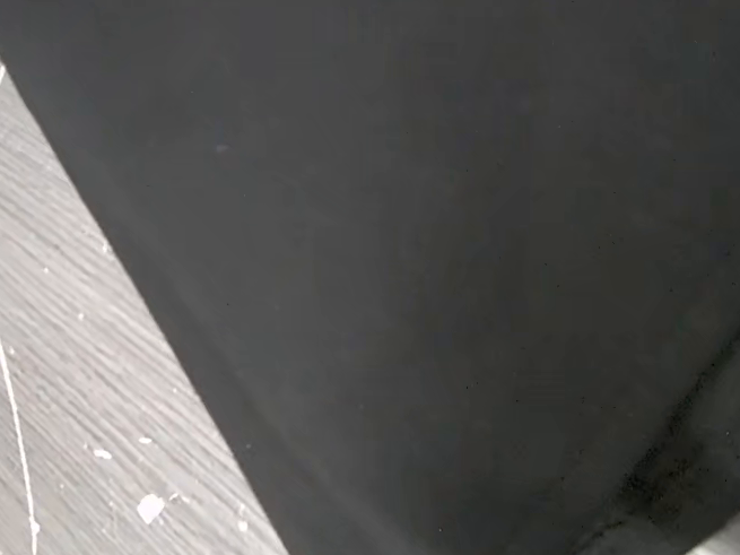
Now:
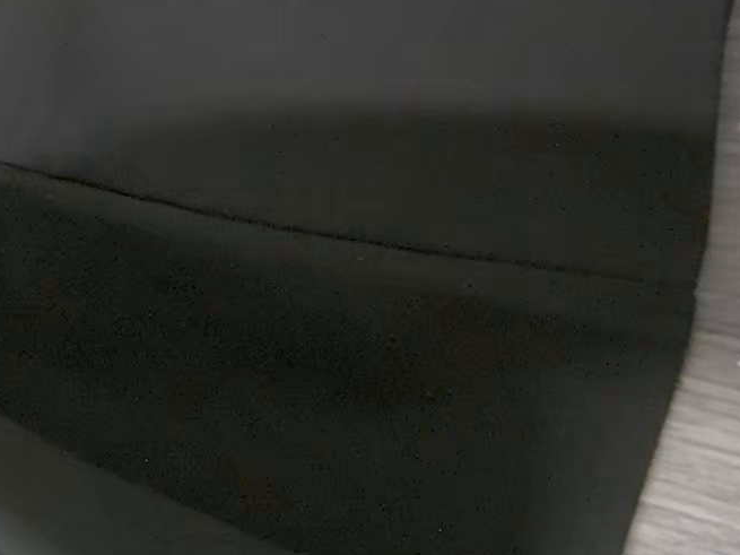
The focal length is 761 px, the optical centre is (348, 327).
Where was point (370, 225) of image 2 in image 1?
out of view
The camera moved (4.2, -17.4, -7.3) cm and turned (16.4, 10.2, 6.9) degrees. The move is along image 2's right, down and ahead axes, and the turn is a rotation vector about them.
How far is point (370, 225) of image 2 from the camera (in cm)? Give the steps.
In image 1: out of view, so can't triangulate
Depth by eye ≈ 19.4 cm
